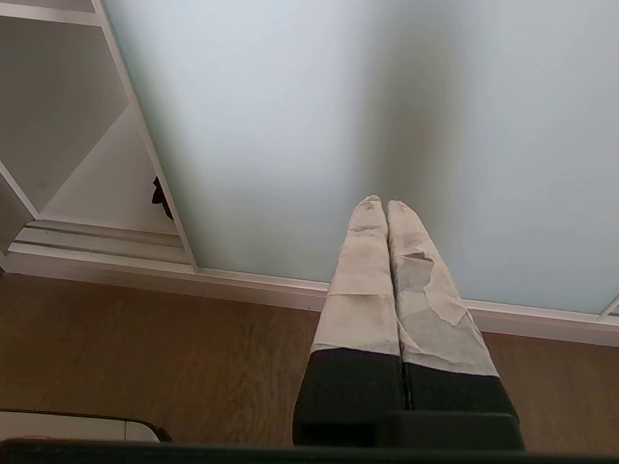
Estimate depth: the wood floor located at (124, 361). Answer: 809 millimetres
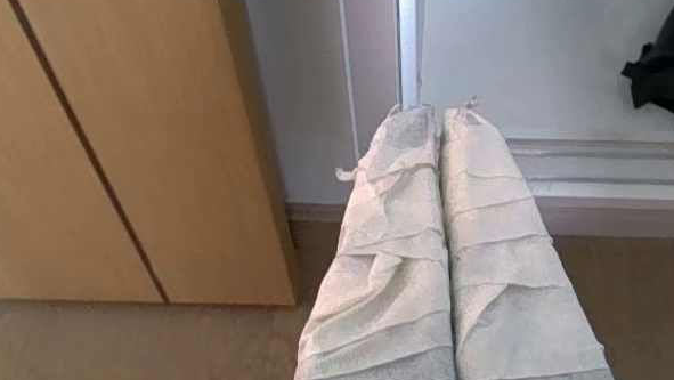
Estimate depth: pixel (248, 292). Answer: 860 millimetres
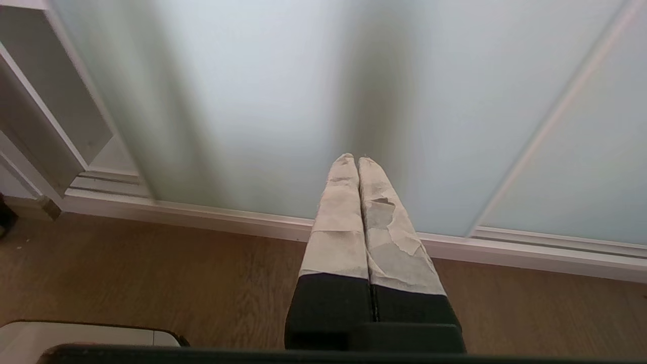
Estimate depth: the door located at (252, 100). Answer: 583 millimetres
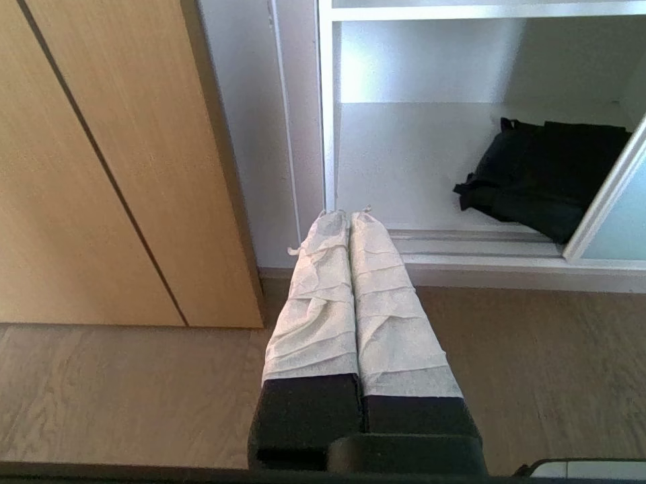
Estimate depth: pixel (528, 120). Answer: 1191 millimetres
